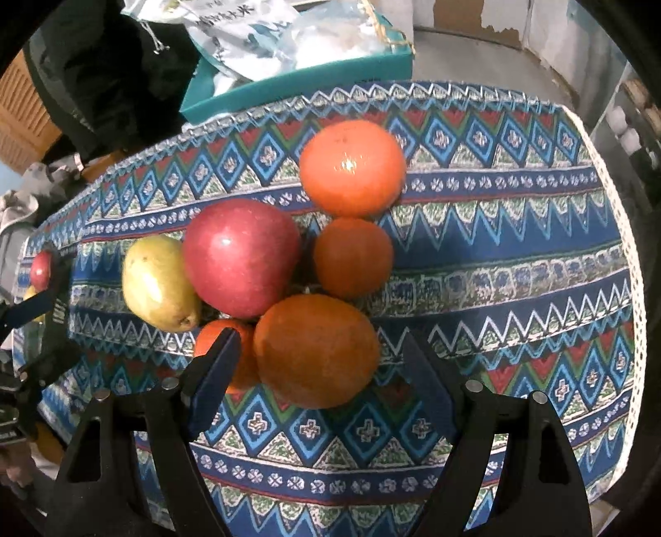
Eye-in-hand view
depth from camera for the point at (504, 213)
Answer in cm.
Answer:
I'd estimate 15.0cm.
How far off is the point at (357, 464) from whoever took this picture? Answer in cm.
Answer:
Looks like 12.2cm.
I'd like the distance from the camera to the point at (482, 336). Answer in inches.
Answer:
The camera is 5.3in from the point at (482, 336).
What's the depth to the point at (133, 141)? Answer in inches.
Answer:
I'd say 17.2in.
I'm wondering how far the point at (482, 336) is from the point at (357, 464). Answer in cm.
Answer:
It's about 11.2cm.
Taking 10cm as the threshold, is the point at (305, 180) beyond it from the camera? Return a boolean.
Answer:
true
